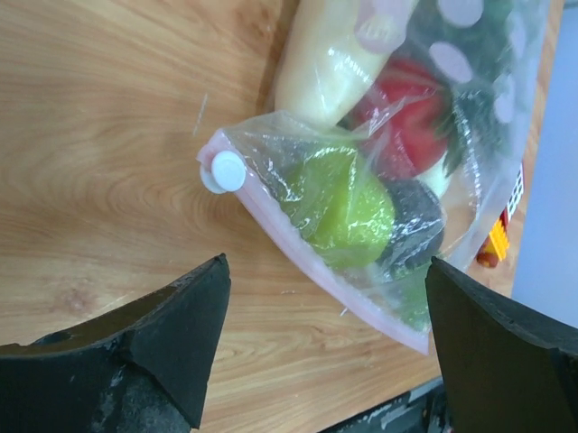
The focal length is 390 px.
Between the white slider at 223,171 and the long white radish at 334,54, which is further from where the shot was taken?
The long white radish.

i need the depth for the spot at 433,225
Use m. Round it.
Approximately 0.23 m.

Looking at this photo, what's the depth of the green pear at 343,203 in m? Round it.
Approximately 0.20 m.

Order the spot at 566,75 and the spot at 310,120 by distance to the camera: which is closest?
The spot at 310,120.

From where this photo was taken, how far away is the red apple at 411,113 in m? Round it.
Approximately 0.20 m.

